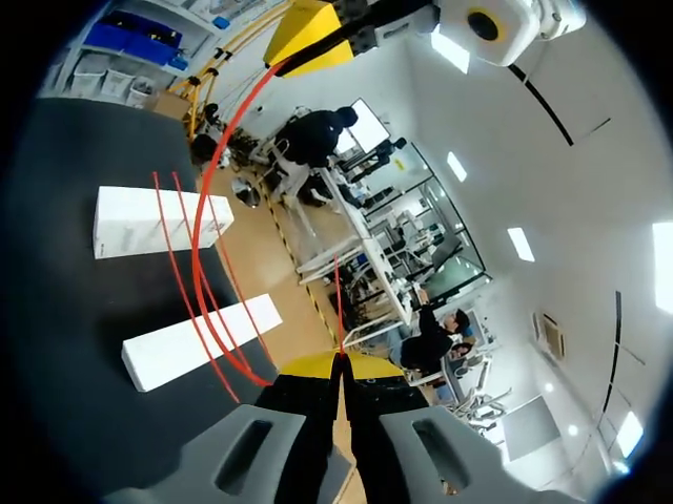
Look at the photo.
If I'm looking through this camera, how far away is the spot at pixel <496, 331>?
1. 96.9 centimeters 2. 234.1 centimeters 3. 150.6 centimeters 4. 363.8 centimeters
4.
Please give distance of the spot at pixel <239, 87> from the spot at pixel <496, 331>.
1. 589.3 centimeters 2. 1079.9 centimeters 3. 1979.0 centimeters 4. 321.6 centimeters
1.
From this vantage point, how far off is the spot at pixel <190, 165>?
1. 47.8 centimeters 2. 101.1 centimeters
1.
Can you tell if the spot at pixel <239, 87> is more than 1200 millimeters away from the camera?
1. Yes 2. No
1.
